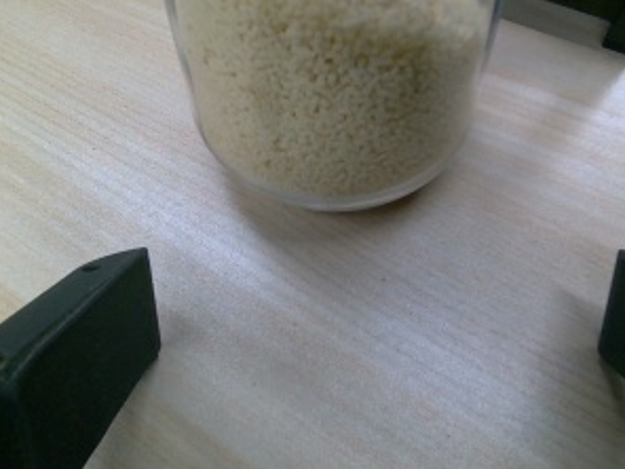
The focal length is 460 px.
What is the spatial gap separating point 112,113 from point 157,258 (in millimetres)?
56

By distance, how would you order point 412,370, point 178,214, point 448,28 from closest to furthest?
point 448,28, point 412,370, point 178,214

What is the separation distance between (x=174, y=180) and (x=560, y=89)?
0.13 metres

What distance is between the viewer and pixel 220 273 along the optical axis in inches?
4.69

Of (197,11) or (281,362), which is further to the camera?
(281,362)

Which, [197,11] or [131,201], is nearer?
[197,11]

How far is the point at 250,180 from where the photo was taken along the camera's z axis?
0.11m

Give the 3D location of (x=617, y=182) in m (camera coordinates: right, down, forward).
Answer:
(0.089, -0.015, 0.128)

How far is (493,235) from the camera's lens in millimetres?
122

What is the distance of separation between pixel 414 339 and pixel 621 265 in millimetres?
47

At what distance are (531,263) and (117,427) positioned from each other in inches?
4.20

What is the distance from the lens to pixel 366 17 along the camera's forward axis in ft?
0.25

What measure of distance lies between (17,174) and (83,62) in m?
0.05

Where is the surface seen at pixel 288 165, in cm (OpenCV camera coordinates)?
(-0.5, -1.5, 10.3)

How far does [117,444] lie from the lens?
0.10m

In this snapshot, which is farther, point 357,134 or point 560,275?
point 560,275

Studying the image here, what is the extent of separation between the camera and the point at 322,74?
8.4 cm

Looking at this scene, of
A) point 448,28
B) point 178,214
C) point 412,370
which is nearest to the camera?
point 448,28

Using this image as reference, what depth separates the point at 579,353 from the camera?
106 millimetres

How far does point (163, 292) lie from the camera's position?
0.12 metres

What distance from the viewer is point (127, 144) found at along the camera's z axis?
141mm

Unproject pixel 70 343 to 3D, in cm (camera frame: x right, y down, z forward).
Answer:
(-3.3, 1.5, 6.4)

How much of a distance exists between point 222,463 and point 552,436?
72mm
